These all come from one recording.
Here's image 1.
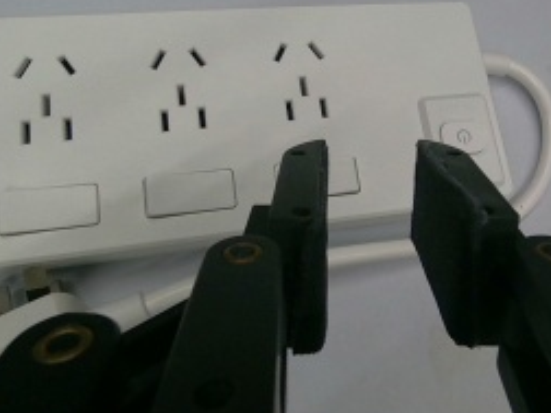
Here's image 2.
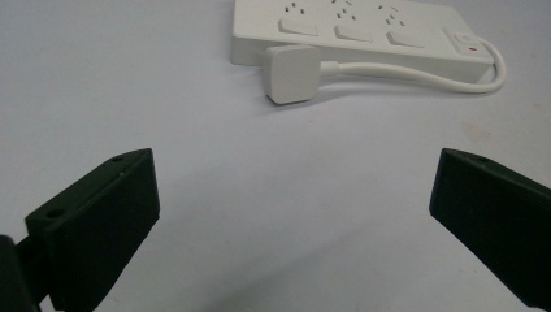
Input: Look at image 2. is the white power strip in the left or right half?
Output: right
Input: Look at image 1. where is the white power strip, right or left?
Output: left
